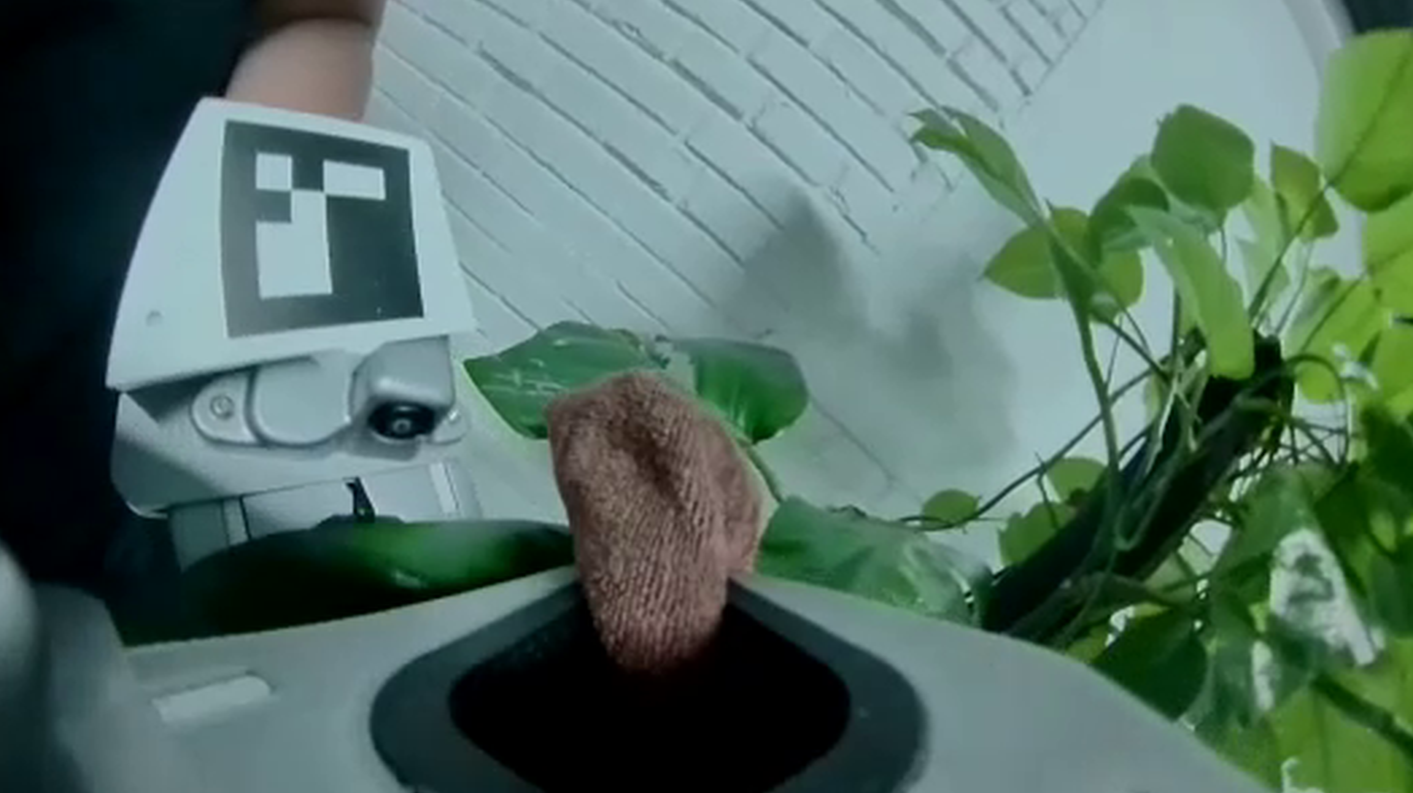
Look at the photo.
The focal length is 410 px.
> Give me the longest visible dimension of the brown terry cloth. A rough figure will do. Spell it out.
seven centimetres
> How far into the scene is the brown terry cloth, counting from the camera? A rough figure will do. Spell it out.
nine centimetres
